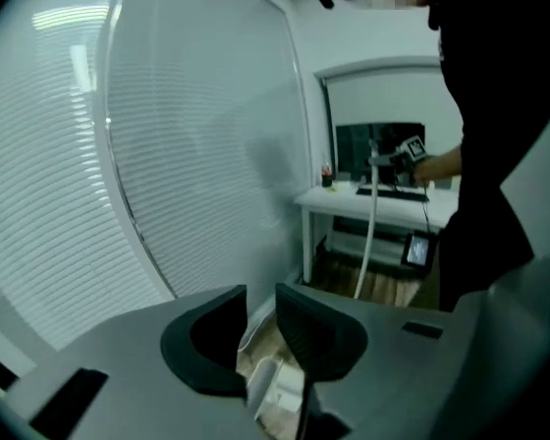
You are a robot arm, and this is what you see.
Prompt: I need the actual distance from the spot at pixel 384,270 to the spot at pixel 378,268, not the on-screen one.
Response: ~5.5 centimeters

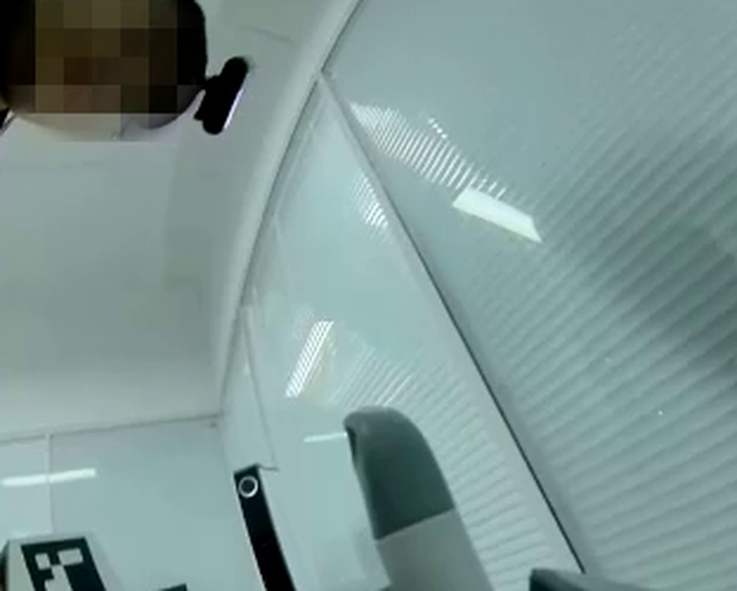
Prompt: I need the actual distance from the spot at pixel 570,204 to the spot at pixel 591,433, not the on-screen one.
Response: ~29.6 centimeters

